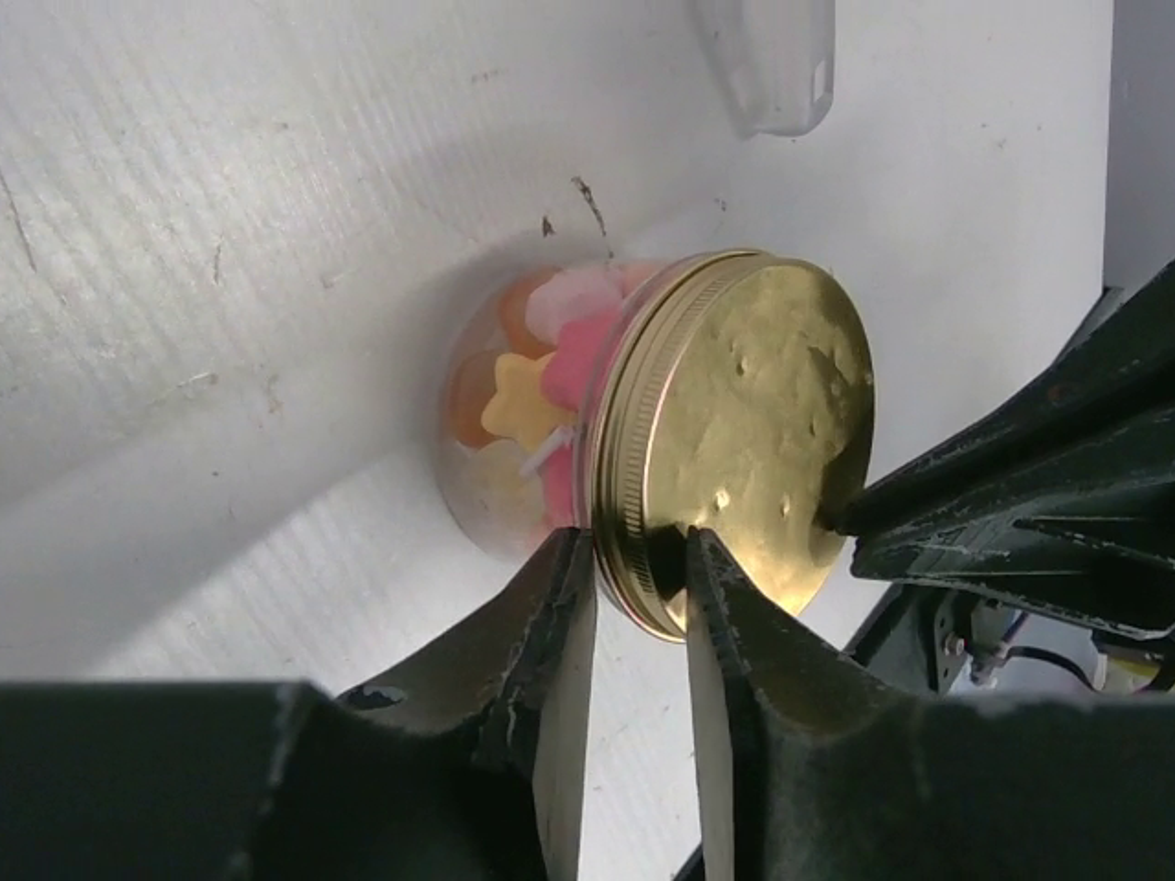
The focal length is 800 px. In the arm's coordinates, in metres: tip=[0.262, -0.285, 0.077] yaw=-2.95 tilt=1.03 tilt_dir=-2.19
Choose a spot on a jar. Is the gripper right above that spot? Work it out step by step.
Jar: at (656, 408)
Spot straight below the gripper: (515, 507)
Gap right in the picture ≈ -0.004 m
Gap up in the picture ≈ 0.027 m
Picture right, in the arm's axes = (cos(yaw), sin(yaw)) = (cos(-2.95), sin(-2.95)) = (-0.982, -0.190)
Picture up, in the arm's axes = (-sin(yaw), cos(yaw)) = (0.190, -0.982)
Move = gap right × picture right + gap up × picture up = -0.004 × (-0.982, -0.190) + 0.027 × (0.190, -0.982) = (0.009, -0.026) m
New position = tip + move = (0.262, -0.285) + (0.009, -0.026) = (0.271, -0.311) m
Distance to move = √(0.009² + (-0.026)²) = 0.028 m
Lined up (within 0.02 m)? 0.028 ≥ 0.02, so no
